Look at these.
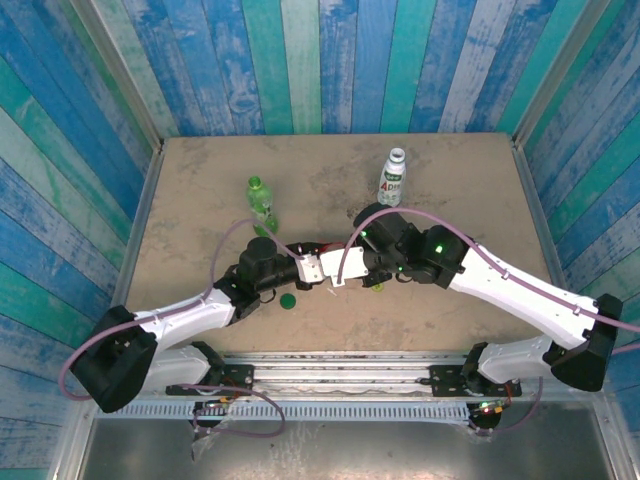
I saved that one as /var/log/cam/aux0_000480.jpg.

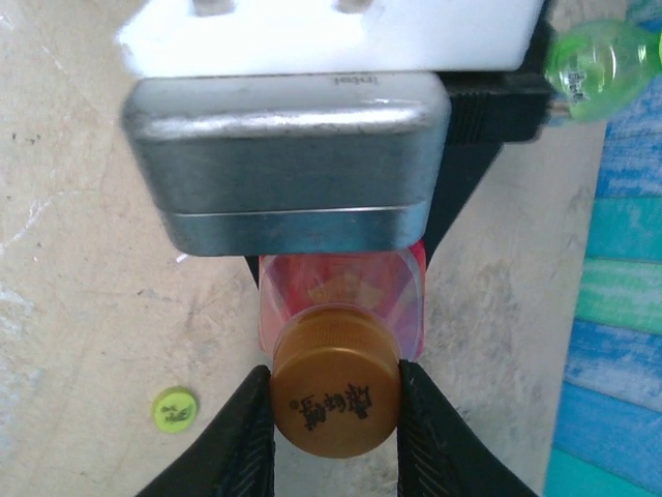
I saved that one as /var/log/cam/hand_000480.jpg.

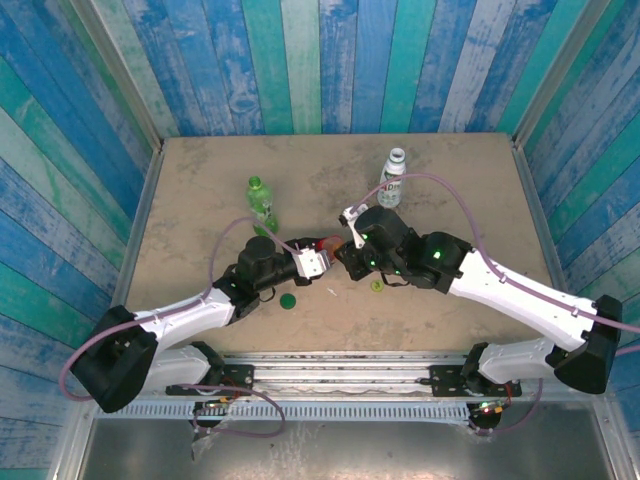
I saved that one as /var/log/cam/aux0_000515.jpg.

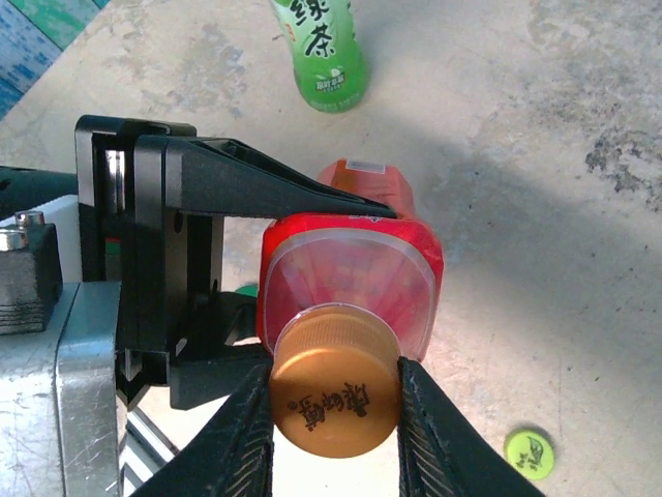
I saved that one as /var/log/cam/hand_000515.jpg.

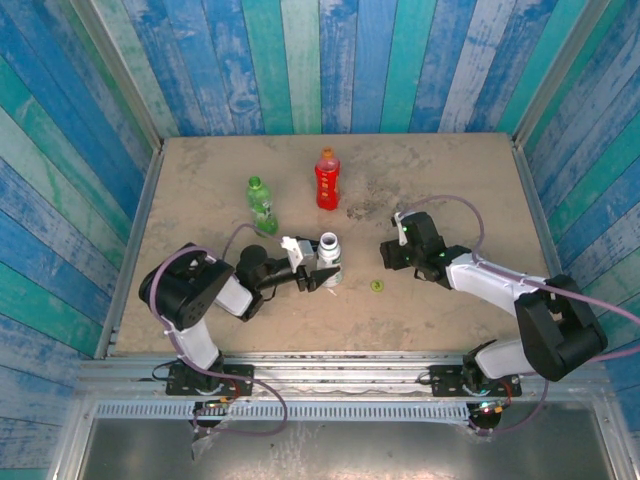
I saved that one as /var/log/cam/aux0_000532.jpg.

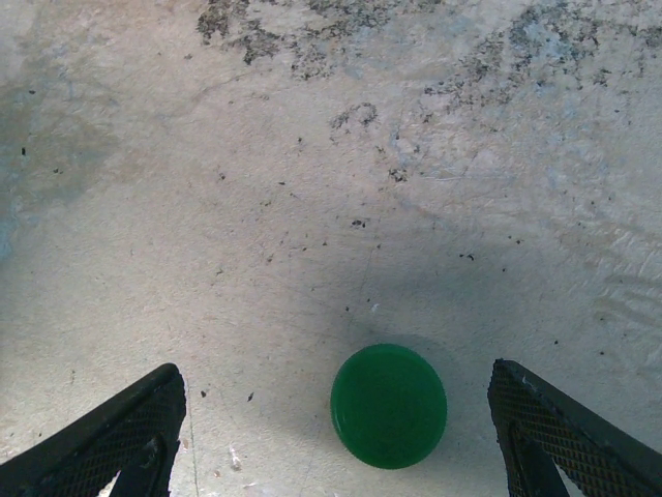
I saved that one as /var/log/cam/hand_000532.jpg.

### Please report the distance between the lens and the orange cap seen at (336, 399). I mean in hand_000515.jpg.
As far as I can tell, the orange cap seen at (336, 399) is 8.7 centimeters from the camera.

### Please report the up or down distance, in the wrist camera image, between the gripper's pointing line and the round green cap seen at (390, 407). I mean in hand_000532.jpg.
Seen from the wrist camera, the round green cap seen at (390, 407) sits off the gripper axis vertically, at 3.5 centimeters down.

